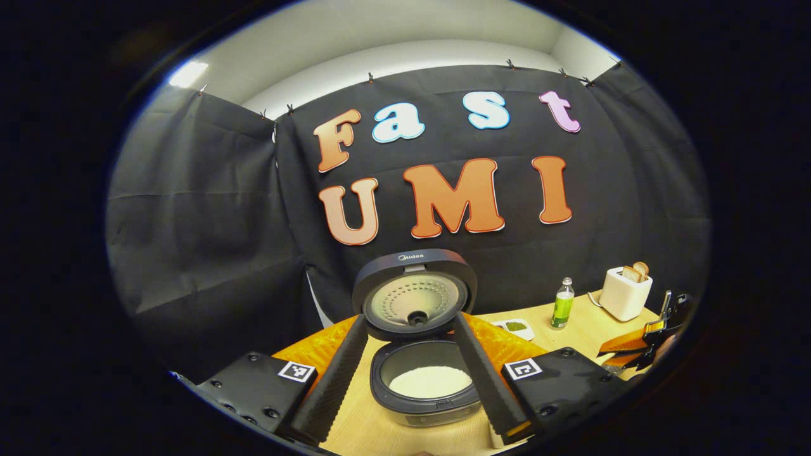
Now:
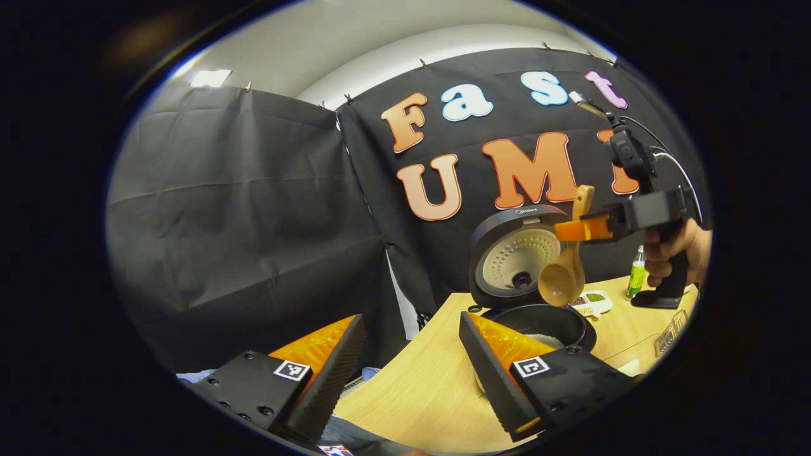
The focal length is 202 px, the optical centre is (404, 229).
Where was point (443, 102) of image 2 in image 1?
[376, 122]
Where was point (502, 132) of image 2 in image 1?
[428, 156]
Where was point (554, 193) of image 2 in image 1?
[474, 223]
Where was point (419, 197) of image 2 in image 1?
[338, 220]
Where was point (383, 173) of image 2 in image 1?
[307, 192]
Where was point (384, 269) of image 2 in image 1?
[305, 290]
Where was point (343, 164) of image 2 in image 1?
[270, 180]
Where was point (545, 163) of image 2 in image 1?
[468, 192]
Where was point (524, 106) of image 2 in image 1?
[458, 129]
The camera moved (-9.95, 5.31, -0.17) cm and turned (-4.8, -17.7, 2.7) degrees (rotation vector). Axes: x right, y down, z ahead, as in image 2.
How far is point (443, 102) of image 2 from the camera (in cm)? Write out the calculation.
Same point in image 1: (376, 122)
Lens distortion: too large to triangulate
Depth: about 77.1 cm
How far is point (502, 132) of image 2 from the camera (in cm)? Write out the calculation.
Same point in image 1: (428, 156)
Lens distortion: too large to triangulate
Depth: about 66.7 cm
